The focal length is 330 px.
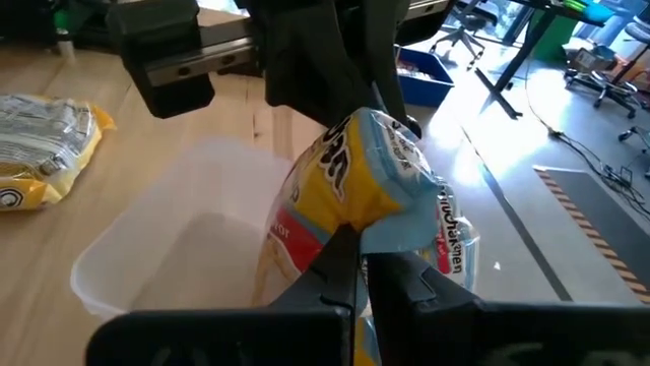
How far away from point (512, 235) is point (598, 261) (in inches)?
19.56

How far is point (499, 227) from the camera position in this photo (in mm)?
1683

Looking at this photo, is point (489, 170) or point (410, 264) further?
point (489, 170)

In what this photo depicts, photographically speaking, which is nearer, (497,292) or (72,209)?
(72,209)

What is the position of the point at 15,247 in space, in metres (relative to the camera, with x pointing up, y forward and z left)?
(-0.040, 0.207, 0.201)

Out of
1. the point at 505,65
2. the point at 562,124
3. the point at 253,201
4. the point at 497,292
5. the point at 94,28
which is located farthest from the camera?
the point at 505,65

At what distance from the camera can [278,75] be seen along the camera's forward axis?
15.7cm

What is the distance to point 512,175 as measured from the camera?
205.0 cm

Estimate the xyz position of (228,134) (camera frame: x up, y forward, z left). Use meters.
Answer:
(0.050, 0.332, 0.105)

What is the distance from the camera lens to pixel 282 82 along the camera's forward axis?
162mm

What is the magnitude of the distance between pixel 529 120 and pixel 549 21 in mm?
732

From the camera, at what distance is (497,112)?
8.607ft

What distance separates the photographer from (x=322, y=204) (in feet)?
0.361

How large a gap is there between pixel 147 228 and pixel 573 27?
476.6 cm

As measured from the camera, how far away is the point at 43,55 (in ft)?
1.108

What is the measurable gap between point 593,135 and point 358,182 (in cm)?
354.3

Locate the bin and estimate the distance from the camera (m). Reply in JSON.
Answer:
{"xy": [174, 244], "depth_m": 0.237}

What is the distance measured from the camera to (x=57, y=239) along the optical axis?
0.217m
